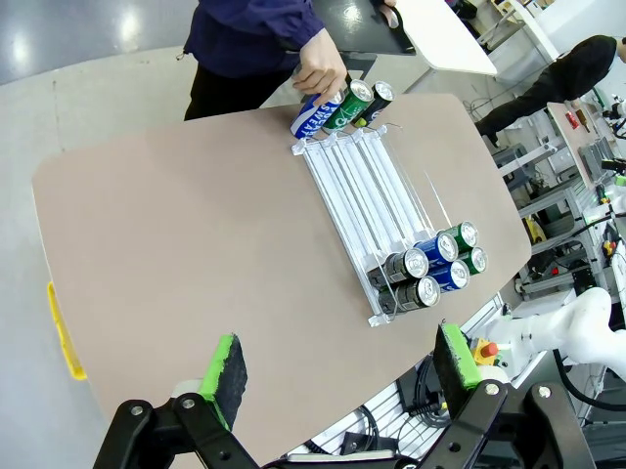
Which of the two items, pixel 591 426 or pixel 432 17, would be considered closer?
pixel 432 17

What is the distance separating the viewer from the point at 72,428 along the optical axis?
963 millimetres

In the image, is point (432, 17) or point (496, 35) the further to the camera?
point (496, 35)

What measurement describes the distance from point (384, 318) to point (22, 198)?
1.445m

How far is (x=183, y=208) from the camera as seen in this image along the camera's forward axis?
55.3 centimetres

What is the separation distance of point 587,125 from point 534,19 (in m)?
1.514

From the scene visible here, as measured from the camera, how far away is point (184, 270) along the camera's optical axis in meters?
0.527

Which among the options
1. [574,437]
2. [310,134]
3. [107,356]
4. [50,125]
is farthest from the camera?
[50,125]

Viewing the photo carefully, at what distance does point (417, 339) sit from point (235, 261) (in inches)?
15.67

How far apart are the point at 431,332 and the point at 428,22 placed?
1193 mm

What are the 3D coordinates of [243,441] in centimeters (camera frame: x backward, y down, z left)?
(-48.8, 31.7, 10.9)

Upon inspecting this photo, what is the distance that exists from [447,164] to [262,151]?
52.2cm

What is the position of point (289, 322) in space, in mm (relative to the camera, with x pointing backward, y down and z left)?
(-579, 139, 39)

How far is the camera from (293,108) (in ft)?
2.341

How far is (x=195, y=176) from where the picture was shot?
576 millimetres

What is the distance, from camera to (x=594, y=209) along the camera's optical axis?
1.902 metres

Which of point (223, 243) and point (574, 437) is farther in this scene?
point (223, 243)

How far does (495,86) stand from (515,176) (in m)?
1.728

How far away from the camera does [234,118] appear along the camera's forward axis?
64.2 centimetres

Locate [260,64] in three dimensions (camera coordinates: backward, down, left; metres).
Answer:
(-0.717, -0.386, 0.115)

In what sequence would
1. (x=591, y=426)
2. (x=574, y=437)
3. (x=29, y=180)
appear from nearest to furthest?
(x=574, y=437), (x=29, y=180), (x=591, y=426)

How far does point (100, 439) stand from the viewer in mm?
998

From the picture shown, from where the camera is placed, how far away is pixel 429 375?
837 millimetres
